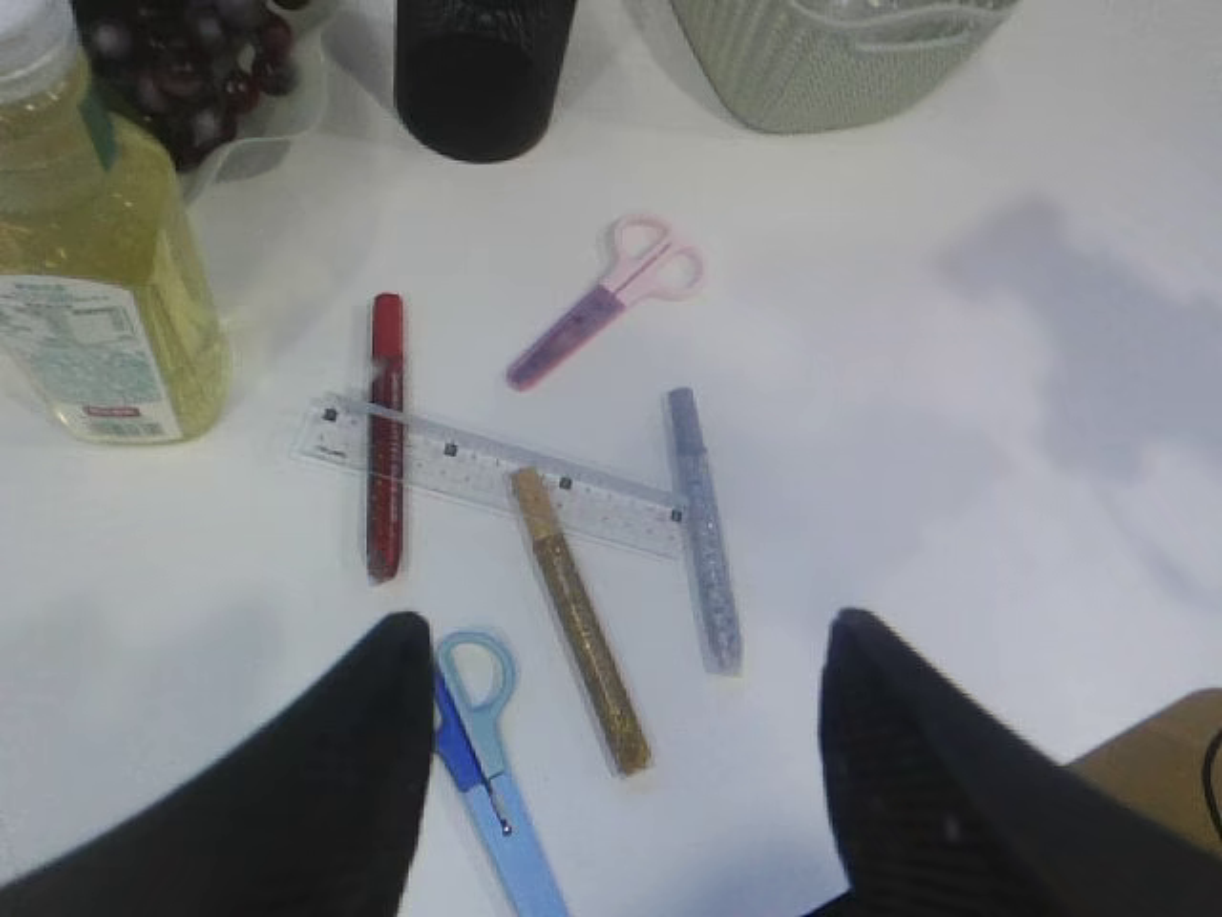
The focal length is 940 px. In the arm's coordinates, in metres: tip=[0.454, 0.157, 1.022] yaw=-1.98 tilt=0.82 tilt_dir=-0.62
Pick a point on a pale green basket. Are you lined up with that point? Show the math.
Pale green basket: at (791, 65)
Going straight down, the gripper lands at: (462, 789)
Offset right in the picture ≈ 0.129 m
Offset up in the picture ≈ 0.331 m
Picture right, in the arm's axes = (cos(yaw), sin(yaw)) = (cos(-1.98), sin(-1.98)) = (-0.398, -0.917)
Picture up, in the arm's axes = (-sin(yaw), cos(yaw)) = (0.917, -0.398)
Move = offset right × picture right + offset up × picture up = 0.129 × (-0.398, -0.917) + 0.331 × (0.917, -0.398) = (0.252, -0.250) m
Target = tip + move = (0.454, 0.157) + (0.252, -0.250) = (0.706, -0.093) m
Length of the move = √(0.252² + (-0.250)²) = 0.355 m
Lined up (within 0.02 m)? 0.355 ≥ 0.02, so no
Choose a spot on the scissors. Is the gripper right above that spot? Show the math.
Scissors: at (642, 276)
Going straight down, the gripper lands at: (462, 789)
Offset right in the picture ≈ 0.069 m
Offset up in the picture ≈ 0.237 m
Picture right, in the arm's axes = (cos(yaw), sin(yaw)) = (cos(-1.98), sin(-1.98)) = (-0.398, -0.917)
Picture up, in the arm's axes = (-sin(yaw), cos(yaw)) = (0.917, -0.398)
Move = offset right × picture right + offset up × picture up = 0.069 × (-0.398, -0.917) + 0.237 × (0.917, -0.398) = (0.190, -0.158) m
Target = tip + move = (0.454, 0.157) + (0.190, -0.158) = (0.644, -0.001) m
Length of the move = √(0.190² + (-0.158)²) = 0.247 m
Lined up (within 0.02 m)? 0.247 ≥ 0.02, so no
